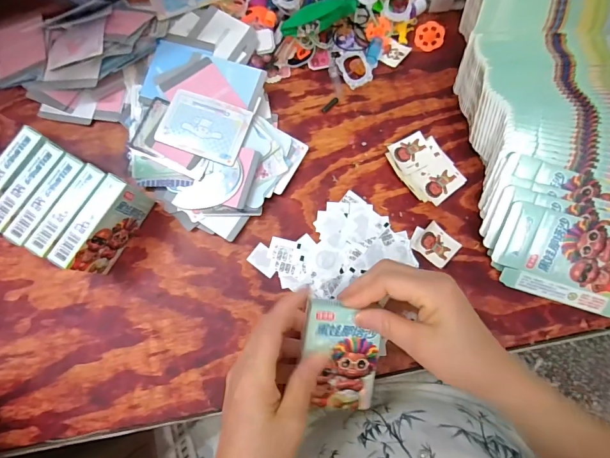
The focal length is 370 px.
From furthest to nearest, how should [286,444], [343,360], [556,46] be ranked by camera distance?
[556,46] → [343,360] → [286,444]

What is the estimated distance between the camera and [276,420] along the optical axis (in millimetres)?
260

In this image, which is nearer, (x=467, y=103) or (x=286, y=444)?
(x=286, y=444)

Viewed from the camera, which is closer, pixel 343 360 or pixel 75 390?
pixel 343 360

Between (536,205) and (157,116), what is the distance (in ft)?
1.281

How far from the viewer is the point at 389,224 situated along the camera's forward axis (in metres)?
0.380

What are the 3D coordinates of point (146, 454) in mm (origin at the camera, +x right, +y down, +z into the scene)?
(-249, 354, 574)

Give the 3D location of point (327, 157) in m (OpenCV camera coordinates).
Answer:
(0.024, -0.078, 0.399)

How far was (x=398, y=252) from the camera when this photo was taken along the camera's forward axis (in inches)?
14.57

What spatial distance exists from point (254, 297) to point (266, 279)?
0.022 metres

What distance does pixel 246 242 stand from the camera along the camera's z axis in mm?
384

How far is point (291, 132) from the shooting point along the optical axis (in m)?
0.406

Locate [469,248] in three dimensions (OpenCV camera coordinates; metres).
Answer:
(0.170, 0.020, 0.378)

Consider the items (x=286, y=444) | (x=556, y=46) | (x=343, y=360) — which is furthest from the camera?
(x=556, y=46)

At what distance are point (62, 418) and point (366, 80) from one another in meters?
0.463

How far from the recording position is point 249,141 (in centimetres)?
38.1

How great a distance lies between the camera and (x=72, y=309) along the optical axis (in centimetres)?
37.4

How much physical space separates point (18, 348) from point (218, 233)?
0.758ft

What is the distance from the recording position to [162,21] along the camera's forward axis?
1.350ft

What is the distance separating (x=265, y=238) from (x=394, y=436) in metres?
0.226

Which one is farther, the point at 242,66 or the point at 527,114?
the point at 242,66

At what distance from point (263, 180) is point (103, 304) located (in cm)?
20.7

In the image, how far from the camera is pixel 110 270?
0.381 meters
